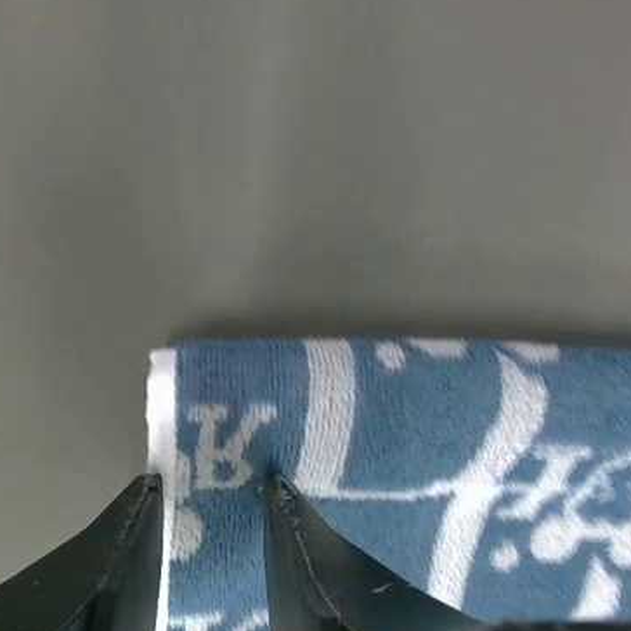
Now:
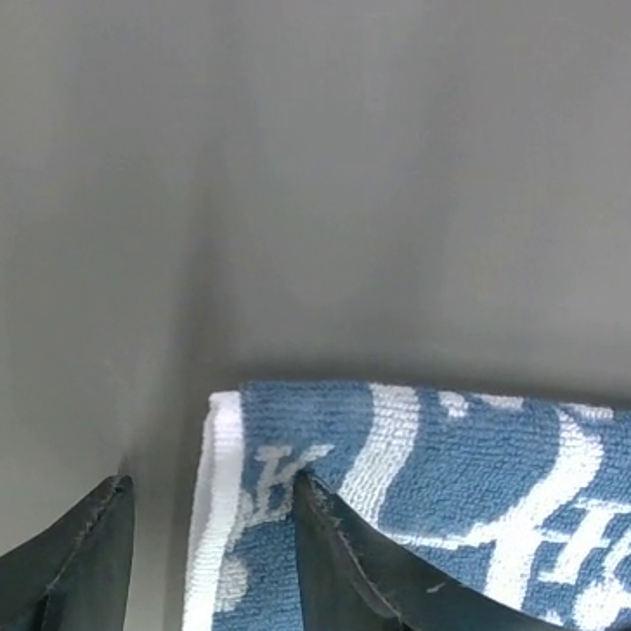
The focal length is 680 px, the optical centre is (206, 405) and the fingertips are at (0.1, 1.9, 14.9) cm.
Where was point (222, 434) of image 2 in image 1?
[162, 397]
